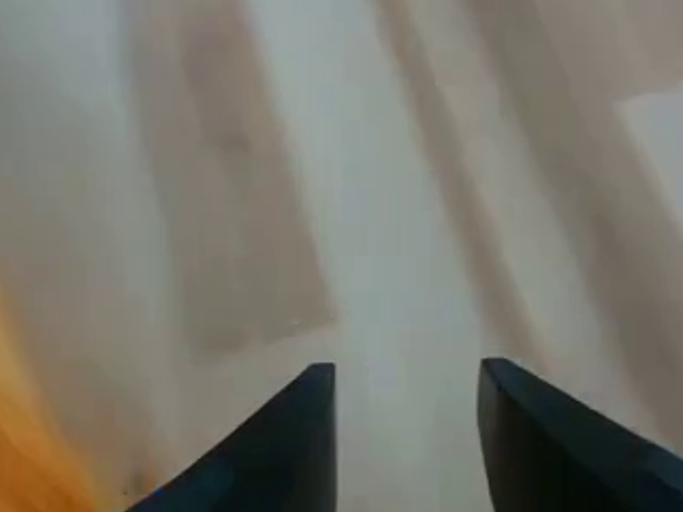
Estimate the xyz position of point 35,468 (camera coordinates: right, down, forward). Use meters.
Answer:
(-0.071, 0.049, 0.157)

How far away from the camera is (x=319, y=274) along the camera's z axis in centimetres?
16.7

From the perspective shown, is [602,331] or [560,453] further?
[602,331]

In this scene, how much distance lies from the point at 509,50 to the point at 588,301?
7.1 cm

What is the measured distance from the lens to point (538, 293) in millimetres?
159

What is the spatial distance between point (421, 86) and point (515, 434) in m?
0.117

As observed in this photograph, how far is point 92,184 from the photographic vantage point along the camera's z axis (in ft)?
0.602

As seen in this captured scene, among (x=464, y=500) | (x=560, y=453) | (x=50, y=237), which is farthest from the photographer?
(x=50, y=237)

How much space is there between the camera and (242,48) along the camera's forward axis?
19.4 cm

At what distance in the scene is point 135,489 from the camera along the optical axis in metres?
0.154

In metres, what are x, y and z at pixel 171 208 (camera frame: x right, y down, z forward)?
(-0.044, -0.012, 0.178)

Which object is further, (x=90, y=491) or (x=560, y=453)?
(x=90, y=491)

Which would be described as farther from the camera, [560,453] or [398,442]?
[398,442]

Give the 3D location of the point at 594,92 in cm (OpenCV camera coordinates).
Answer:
(6.4, -4.1, 17.5)

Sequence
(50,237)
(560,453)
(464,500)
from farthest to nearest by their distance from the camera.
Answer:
(50,237) > (464,500) > (560,453)

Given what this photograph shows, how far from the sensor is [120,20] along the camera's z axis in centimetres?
20.2

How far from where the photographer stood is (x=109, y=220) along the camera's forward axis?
0.179 metres

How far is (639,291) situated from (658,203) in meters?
0.023

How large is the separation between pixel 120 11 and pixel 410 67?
88mm

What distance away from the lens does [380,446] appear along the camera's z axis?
15.1 cm

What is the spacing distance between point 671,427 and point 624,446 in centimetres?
8.3

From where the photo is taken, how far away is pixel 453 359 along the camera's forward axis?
0.156m

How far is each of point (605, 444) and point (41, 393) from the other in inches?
5.35
